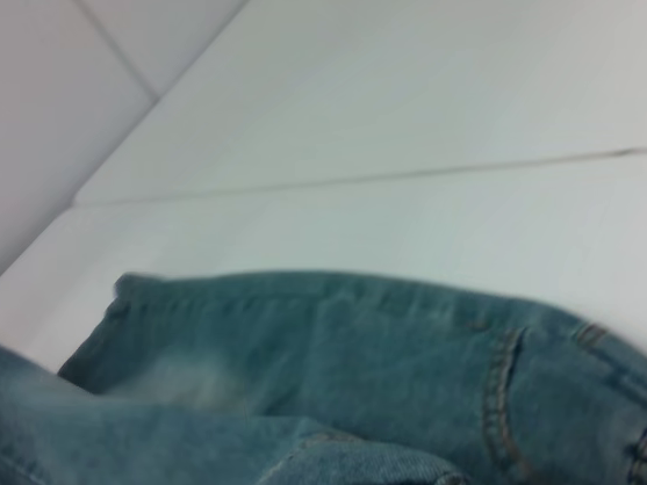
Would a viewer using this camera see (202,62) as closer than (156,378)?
No

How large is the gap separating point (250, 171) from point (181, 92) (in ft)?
1.232

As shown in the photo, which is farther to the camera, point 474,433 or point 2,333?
point 2,333

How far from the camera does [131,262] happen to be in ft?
2.226

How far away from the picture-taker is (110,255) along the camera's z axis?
721mm

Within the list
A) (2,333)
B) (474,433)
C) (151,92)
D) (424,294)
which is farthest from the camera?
(151,92)

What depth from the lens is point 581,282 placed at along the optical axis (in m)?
0.343

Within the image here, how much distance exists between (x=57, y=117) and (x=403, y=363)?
0.710 m

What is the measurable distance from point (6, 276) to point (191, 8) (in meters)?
0.459

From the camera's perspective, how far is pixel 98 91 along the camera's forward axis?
94.3cm

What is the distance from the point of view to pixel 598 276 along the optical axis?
340mm

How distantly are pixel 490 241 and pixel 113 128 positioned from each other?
0.693 metres

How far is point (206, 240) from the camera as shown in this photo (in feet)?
2.028

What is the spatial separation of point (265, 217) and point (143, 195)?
0.260 m

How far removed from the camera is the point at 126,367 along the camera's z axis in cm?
49.8

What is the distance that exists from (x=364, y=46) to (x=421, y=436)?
0.502 m

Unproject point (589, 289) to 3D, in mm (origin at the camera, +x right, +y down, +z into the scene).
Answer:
(127, 22, 337)

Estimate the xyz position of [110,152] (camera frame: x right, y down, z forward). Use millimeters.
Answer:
(-289, -122, 964)

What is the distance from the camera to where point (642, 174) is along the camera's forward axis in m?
0.374

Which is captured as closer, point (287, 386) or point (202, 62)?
point (287, 386)

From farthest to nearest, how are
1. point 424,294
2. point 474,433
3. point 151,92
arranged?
point 151,92 → point 424,294 → point 474,433

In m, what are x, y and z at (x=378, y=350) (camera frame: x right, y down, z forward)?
(0.029, 0.057, 0.367)

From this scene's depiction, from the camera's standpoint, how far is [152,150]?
88.7cm
